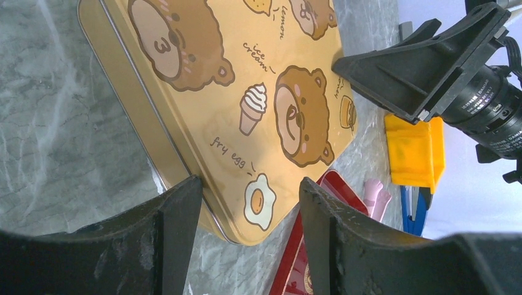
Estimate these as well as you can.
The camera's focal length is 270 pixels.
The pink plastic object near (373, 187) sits 0.439 m from the camera.
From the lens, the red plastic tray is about 0.306 m away.
